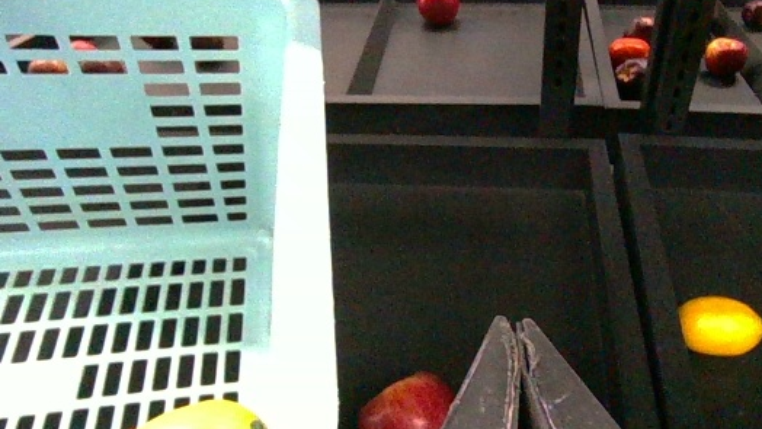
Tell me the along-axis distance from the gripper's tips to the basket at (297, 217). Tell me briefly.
About 0.110 m.
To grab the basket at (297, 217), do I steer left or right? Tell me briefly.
left
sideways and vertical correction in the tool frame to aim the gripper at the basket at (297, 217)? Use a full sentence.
The gripper should go 0.071 m to the left and 0.041 m down.
